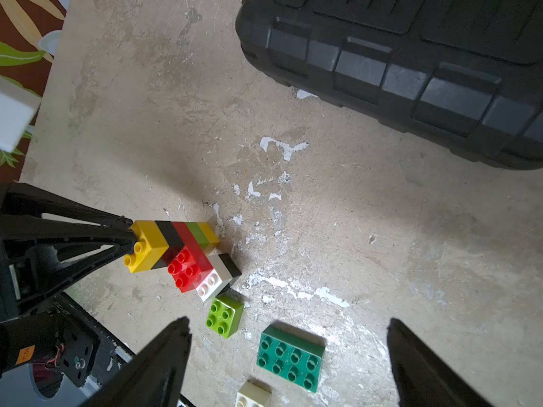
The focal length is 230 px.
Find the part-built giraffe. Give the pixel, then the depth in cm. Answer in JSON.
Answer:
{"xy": [185, 253], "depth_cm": 23.2}

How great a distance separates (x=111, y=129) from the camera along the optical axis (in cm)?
39.5

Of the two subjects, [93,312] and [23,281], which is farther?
[93,312]

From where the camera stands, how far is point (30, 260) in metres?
0.159

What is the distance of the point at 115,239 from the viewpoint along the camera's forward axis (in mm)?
198

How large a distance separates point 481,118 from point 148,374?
207mm

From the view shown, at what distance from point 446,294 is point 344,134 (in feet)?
0.552

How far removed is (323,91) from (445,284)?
7.61 inches

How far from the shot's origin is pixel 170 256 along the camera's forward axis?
23.4 cm

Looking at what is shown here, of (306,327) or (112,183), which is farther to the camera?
(112,183)

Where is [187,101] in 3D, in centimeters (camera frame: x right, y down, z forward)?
(-11.8, -13.6, 33.3)

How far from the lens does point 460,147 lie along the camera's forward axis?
0.166 metres

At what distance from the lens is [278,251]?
258 mm

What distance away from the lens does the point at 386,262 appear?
0.213 m

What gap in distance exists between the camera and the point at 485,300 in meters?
0.181

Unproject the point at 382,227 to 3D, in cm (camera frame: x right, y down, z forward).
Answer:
(10.8, 2.2, 21.7)

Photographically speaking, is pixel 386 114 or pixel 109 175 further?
pixel 109 175

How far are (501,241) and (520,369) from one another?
9.2 cm
